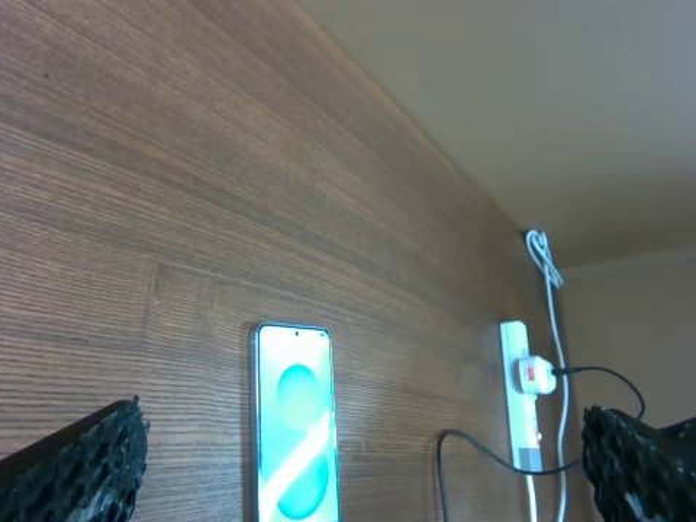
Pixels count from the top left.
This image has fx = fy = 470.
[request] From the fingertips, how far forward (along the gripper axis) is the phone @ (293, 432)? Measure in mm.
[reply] 149 mm
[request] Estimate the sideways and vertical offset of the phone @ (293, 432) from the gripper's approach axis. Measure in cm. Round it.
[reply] 5 cm to the left, then 16 cm down
